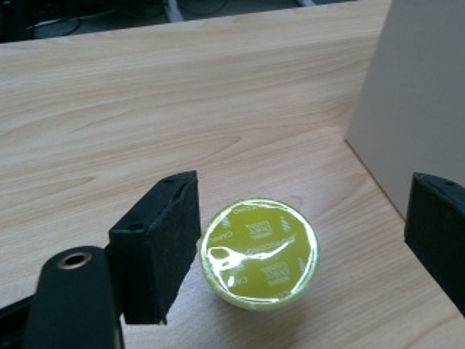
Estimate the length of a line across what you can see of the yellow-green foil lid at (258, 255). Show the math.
Actual span: about 5.0 cm
Edges: (258, 199), (258, 309)
Span in the image = 309 - 199 = 110 px
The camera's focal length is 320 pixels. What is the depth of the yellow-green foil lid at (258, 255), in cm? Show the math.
Depth = focal length * actual span / span in the image = 320 * 5.0 / 110 = 14.5 cm
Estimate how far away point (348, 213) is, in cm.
19.7
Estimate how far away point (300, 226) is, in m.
0.148
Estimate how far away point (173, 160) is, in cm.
21.0
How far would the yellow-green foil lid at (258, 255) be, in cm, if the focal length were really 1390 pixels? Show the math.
Depth = focal length * actual span / span in the image = 1390 * 5.0 / 110 = 63.2 cm
